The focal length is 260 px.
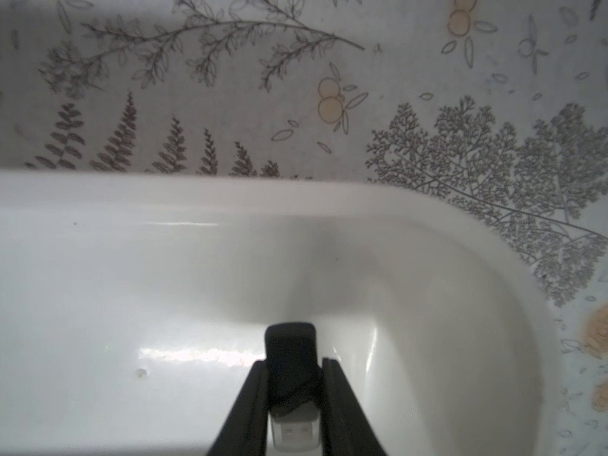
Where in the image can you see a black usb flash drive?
(291,347)

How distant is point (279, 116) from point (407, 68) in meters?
0.06

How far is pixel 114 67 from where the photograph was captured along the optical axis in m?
0.09

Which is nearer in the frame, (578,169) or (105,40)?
(105,40)

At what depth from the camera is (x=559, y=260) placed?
131mm

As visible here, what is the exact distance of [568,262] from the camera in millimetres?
132

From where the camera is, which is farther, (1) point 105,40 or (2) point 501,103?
(2) point 501,103

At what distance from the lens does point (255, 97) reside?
102 mm

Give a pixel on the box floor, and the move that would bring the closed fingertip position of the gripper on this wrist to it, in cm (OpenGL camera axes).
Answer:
(91,315), offset (-8.6, 1.6, -0.9)

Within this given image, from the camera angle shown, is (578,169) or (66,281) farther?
(578,169)

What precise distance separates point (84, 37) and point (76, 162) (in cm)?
4.3

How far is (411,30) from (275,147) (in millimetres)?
70

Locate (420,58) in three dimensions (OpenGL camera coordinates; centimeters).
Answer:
(4.8, 6.5, -10.7)

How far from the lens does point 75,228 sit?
0.10 m

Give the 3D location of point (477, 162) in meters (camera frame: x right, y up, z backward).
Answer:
(0.077, 0.027, -0.117)

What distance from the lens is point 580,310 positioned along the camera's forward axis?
138 mm

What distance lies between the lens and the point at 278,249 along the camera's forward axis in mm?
109

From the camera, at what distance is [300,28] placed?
10.0cm
